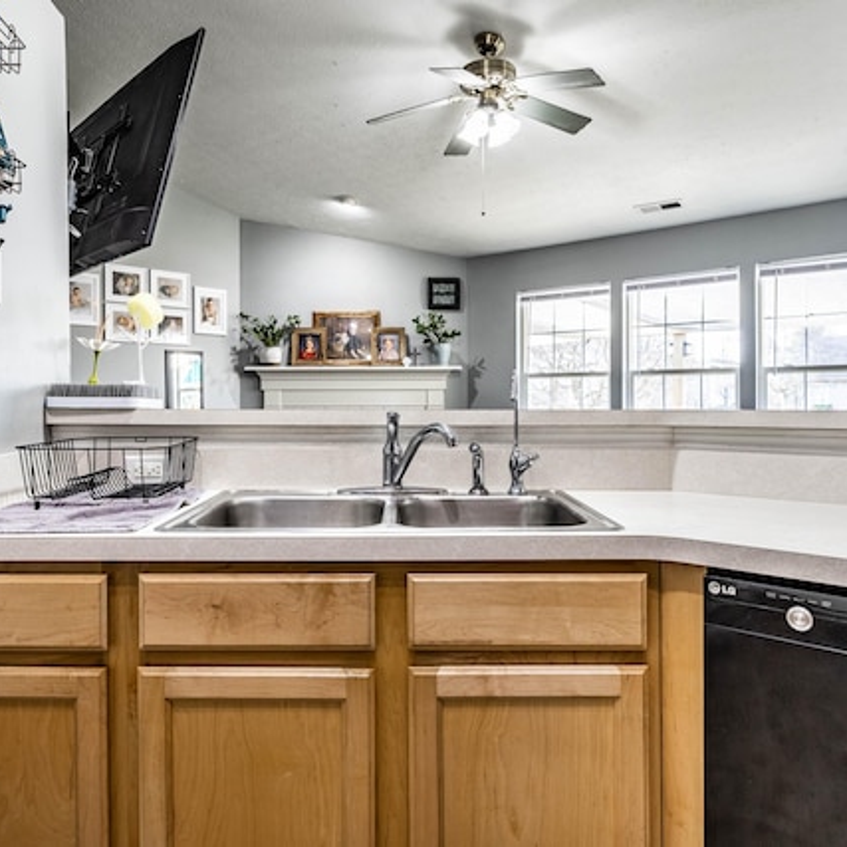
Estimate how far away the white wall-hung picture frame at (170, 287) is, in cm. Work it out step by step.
Opposite edges: (149, 289), (190, 289)
Physical size: about 29.6 cm
Size in the image = 190 - 149 = 41 px
Focal length: about 690 px
Depth = focal length * physical size / size in the image = 690 * 29.6 / 41 = 498.1 cm
